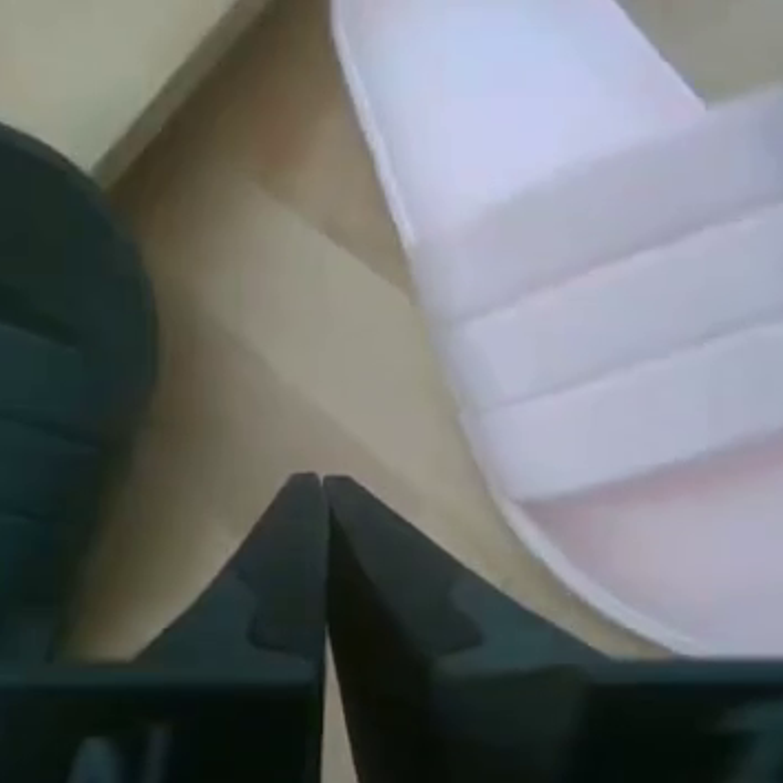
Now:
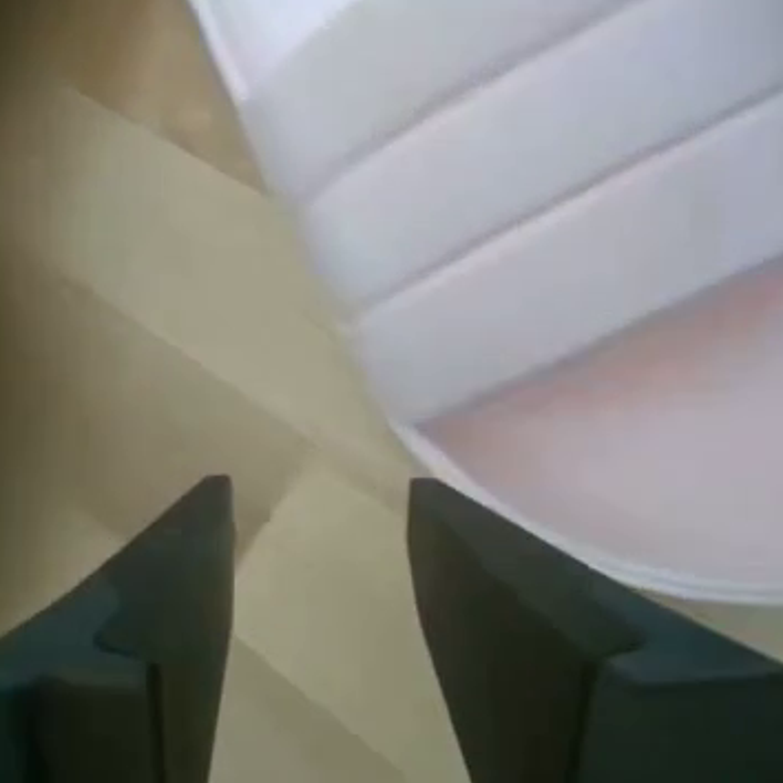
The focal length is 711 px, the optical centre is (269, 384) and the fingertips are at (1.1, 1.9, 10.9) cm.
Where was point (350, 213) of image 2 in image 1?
[493, 339]
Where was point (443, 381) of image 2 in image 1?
[547, 475]
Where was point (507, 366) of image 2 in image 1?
[598, 471]
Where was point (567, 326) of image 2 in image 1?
[647, 449]
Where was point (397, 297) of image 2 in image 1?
[519, 406]
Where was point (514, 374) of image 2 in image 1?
[602, 478]
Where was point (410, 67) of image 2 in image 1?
[555, 242]
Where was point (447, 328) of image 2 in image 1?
[555, 435]
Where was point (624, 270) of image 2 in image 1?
[696, 415]
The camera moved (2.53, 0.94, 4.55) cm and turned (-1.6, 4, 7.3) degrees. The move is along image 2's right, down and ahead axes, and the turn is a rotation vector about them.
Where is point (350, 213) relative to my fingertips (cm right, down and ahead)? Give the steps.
Match in image 1: (493, 339)
Lens distortion: small
Corrected for the turn = (493, 339) rotated by (1.6, -4, -7.3) degrees = (432, 296)
Parallax in y = 296 - 213 = 83 px
Pixels from centre = 296 - 384 = -88 px
Depth = (focal length * move down - pixels from centre * move ahead) / parallax = (711 * 0.94 - (-88) * 4.55) / 83 = (668.34 - (-400.4)) / 83 = 1068.74 / 83 = 12.9 cm
Right of the camera = (x - centre x) * depth / focal length = (350 - 269) * 12.9 / 711 = 1.5 cm
Down from the camera = (y - centre y) * depth / focal length = (213 - 384) * 12.9 / 711 = -3.1 cm
From the fingertips = (right, down, depth) - fingertips = (1.5, -3.1, 12.9) - (1.1, 1.9, 10.9) = (0.4, -5.0, 2.0) cm
Would the fingertips close on that exact spot? no
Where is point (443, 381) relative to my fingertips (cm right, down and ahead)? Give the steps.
Match in image 1: (547, 475)
Lens distortion: small
Corrected for the turn = (547, 475) rotated by (1.6, -4, -7.3) degrees = (498, 421)
Parallax in x = 498 - 443 = 55 px
Pixels from centre = 498 - 269 = 229 px
Depth = (focal length * move right - pixels from centre * move ahead) / parallax = (711 * 2.53 - 229 * 4.55) / 55 = (1798.83 - 1041.95) / 55 = 756.88 / 55 = 13.8 cm
Right of the camera = (x - centre x) * depth / focal length = (443 - 269) * 13.8 / 711 = 3.4 cm
Down from the camera = (y - centre y) * depth / focal length = (381 - 384) * 13.8 / 711 = -0.1 cm
From the fingertips = (right, down, depth) - fingertips = (3.4, -0.1, 13.8) - (1.1, 1.9, 10.9) = (2.3, -2.0, 2.9) cm
Would the fingertips close on that exact spot? no
